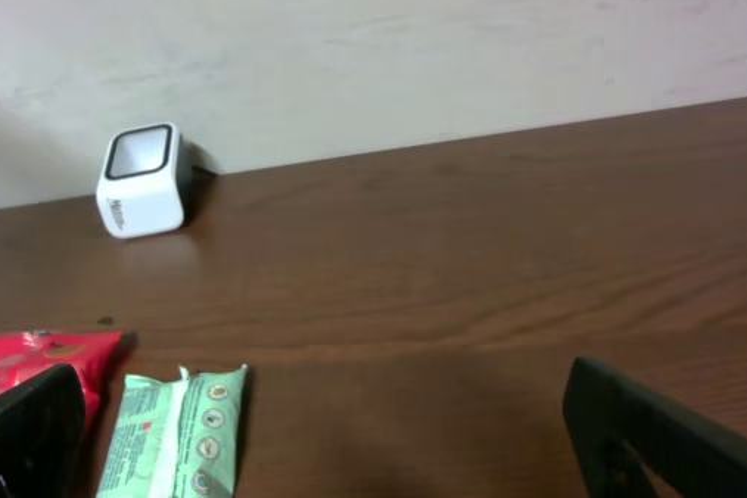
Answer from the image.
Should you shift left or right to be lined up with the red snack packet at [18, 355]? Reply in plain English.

From the hand's current position, the red snack packet at [18, 355] is to the left.

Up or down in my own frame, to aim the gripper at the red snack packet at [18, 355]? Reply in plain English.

In the gripper's own frame, the vertical direction toward the red snack packet at [18, 355] is down.

